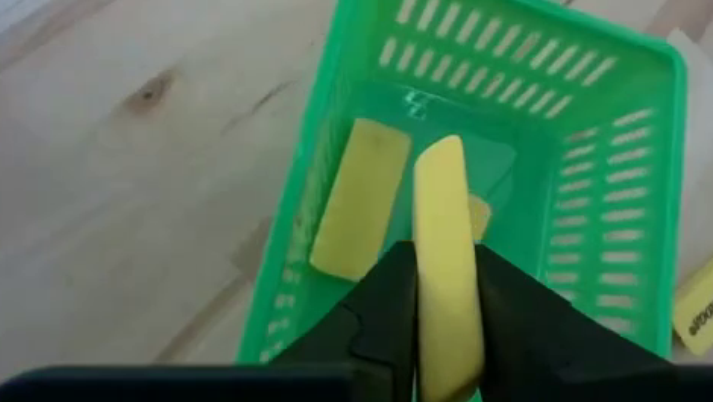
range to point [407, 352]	74 millimeters
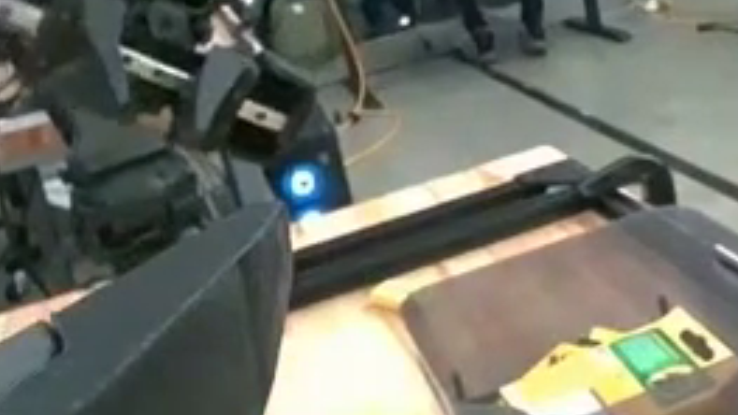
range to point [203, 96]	467 millimeters
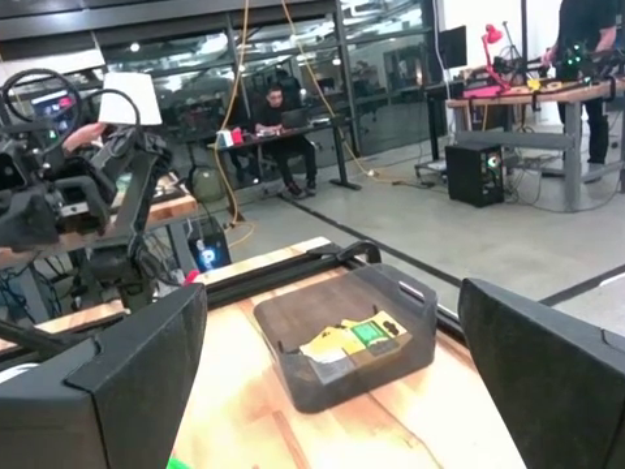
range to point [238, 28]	4337 millimeters
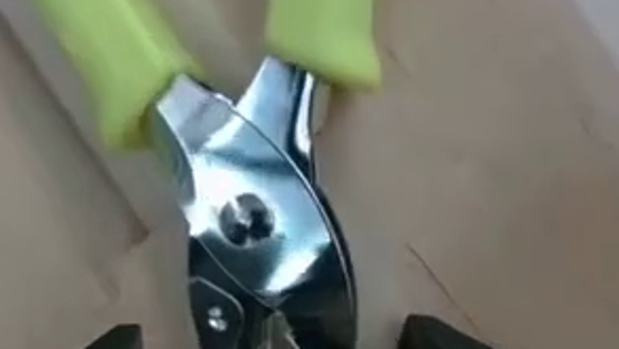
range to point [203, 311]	93 millimeters
